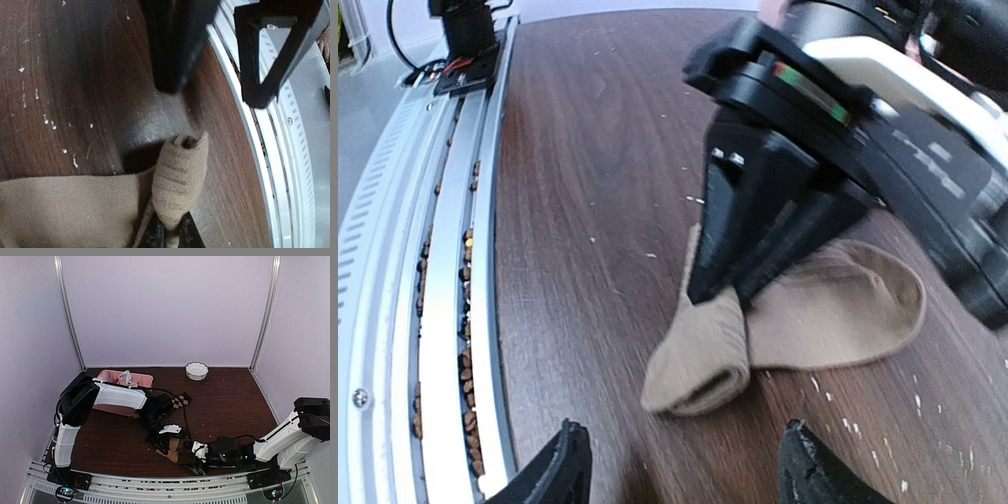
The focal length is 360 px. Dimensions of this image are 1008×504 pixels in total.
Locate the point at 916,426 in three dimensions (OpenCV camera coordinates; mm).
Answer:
(117, 87, 133)

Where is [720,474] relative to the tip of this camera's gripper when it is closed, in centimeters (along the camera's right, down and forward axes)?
(1.5, 3.5, 3.0)

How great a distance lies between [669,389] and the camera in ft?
0.421

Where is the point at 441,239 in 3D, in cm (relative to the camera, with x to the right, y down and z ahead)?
(-14.3, -0.7, 18.3)

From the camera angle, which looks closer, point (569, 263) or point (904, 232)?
point (569, 263)

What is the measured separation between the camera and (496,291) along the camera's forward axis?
16.7 centimetres

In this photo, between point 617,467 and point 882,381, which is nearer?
point 617,467

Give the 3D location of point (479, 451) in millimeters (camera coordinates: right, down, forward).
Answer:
(-84, 86, 118)

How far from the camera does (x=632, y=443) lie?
0.422 ft

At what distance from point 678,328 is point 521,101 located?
262mm

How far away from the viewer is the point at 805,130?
10.4 cm

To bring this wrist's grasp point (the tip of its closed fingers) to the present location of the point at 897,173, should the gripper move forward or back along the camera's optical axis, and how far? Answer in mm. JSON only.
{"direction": "back", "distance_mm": 30}

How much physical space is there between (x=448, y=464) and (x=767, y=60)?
0.640 ft

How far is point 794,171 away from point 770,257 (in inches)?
1.51

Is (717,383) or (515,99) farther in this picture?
(515,99)

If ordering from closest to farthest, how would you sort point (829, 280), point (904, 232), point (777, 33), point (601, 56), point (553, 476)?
1. point (553, 476)
2. point (777, 33)
3. point (829, 280)
4. point (904, 232)
5. point (601, 56)

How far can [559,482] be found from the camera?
0.064 metres

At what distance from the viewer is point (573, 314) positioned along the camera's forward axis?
0.535 feet

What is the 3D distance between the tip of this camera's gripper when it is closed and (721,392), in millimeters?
31

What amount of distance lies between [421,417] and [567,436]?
10.0 centimetres

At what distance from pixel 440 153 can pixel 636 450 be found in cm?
25.6

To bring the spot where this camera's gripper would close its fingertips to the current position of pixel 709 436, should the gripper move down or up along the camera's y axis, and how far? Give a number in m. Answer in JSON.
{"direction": "down", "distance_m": 0.022}

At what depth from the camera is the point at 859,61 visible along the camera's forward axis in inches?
3.22

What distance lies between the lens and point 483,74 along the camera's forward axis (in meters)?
0.303

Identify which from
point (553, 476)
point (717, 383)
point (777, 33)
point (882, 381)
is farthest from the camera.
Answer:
point (882, 381)

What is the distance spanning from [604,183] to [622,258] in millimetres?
62

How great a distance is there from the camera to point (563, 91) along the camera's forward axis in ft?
0.983
